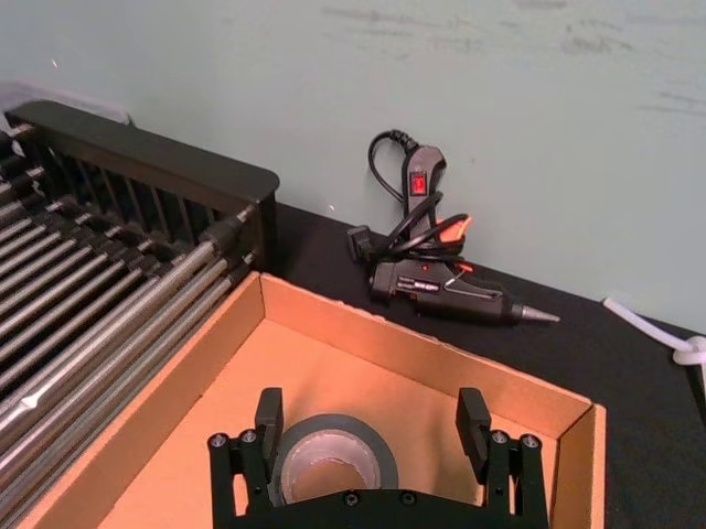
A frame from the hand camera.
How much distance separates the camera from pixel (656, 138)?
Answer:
0.231 meters
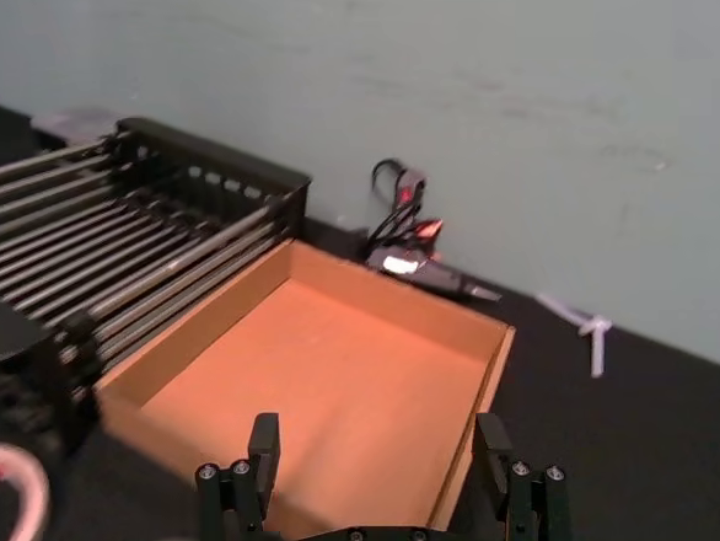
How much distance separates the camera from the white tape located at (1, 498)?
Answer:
0.245 meters
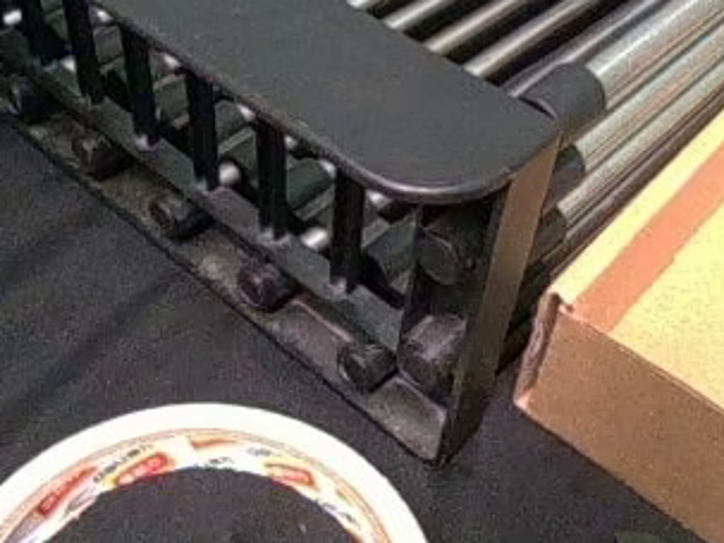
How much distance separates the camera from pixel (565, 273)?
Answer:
0.187 meters
